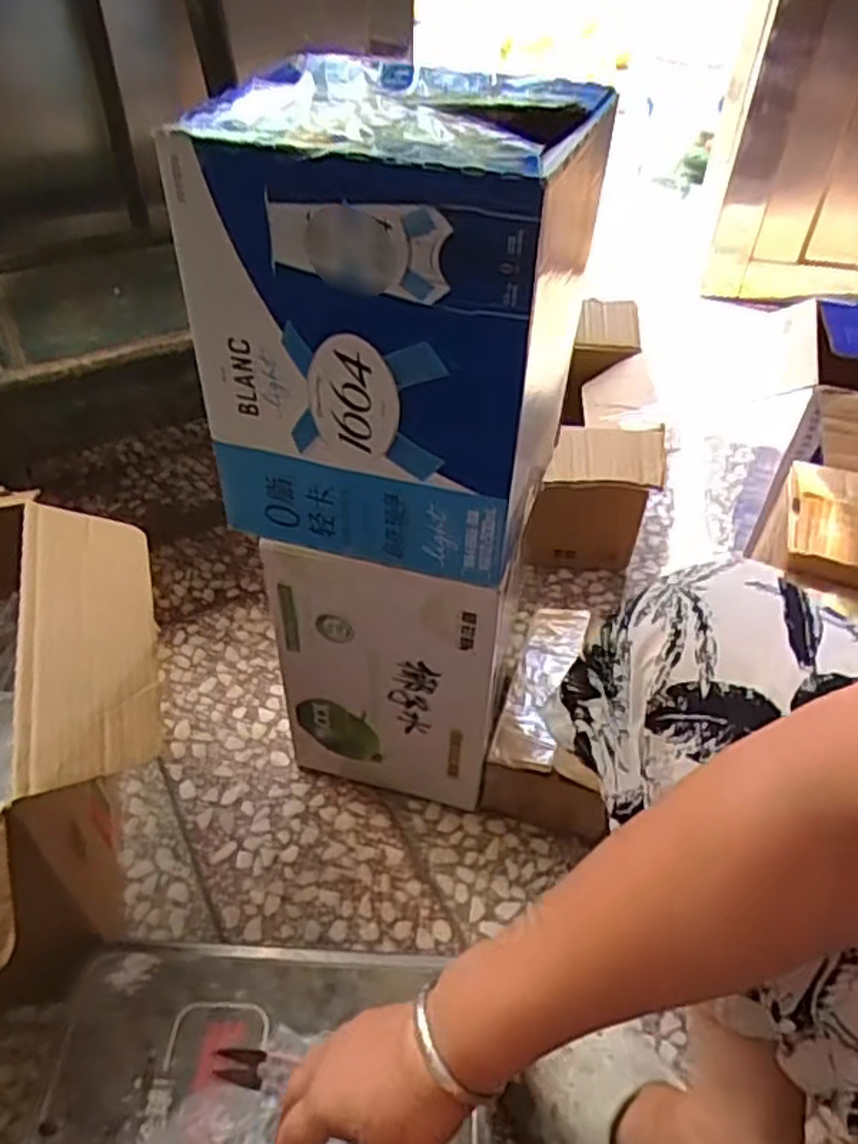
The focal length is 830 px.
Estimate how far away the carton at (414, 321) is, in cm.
54.1
